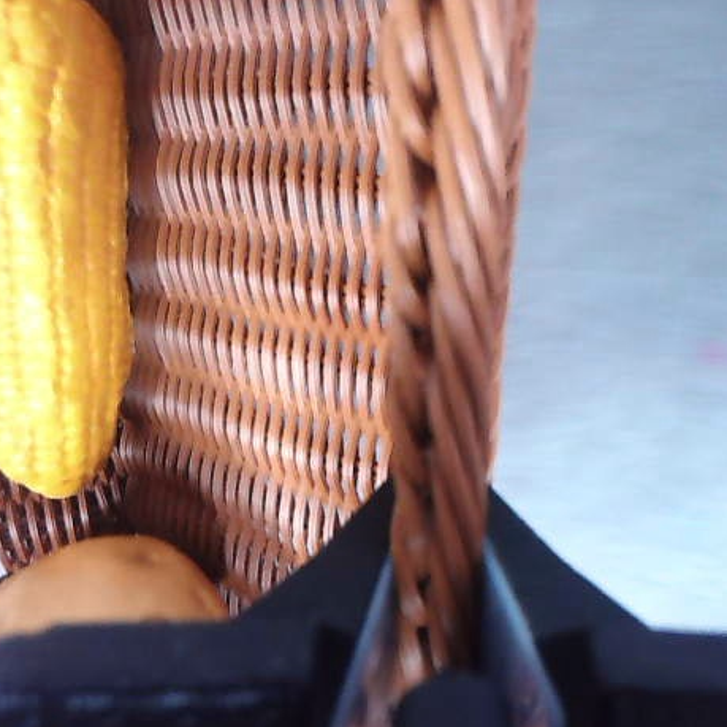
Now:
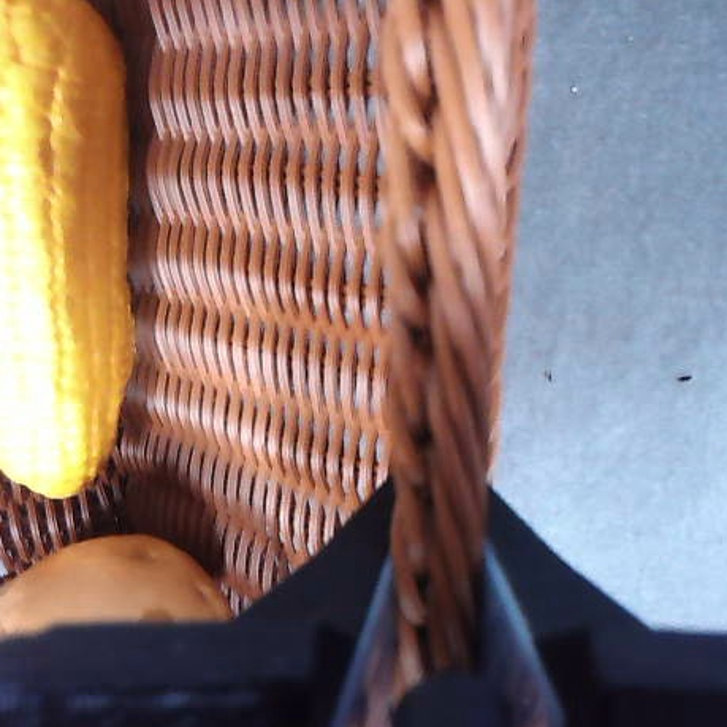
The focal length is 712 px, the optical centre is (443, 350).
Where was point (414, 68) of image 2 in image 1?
moved
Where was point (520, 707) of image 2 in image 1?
on the gripper
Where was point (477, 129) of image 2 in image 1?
moved
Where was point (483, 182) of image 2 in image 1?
moved
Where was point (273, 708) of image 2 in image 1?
on the gripper
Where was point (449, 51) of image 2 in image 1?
moved
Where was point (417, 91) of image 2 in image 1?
moved
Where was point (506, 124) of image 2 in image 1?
moved
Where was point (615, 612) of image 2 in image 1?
on the gripper
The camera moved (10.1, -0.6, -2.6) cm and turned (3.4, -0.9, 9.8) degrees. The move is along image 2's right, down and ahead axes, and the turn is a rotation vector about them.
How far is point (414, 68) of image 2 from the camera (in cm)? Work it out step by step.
In image 1: it moved, so can't triangulate
Depth by eye ≈ 8.8 cm
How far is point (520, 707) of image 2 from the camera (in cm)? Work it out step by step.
In image 1: it moves with the camera, so can't triangulate
Depth by eye ≈ 7.3 cm
